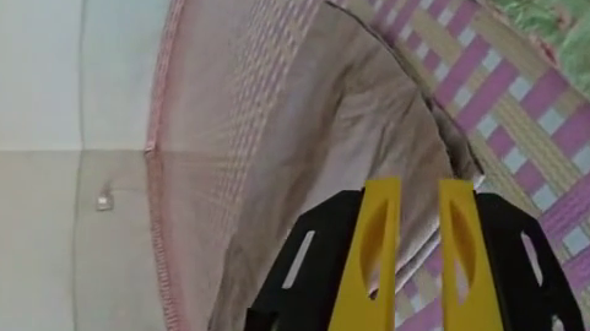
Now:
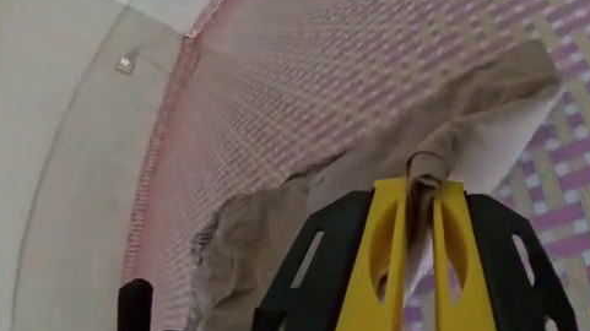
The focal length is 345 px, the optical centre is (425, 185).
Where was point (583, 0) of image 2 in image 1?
out of view
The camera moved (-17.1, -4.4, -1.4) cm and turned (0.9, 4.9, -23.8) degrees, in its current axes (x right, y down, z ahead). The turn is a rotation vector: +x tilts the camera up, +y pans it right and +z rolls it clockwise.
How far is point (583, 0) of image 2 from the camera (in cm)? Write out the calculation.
In image 1: out of view, so can't triangulate
Depth ≈ 31.3 cm
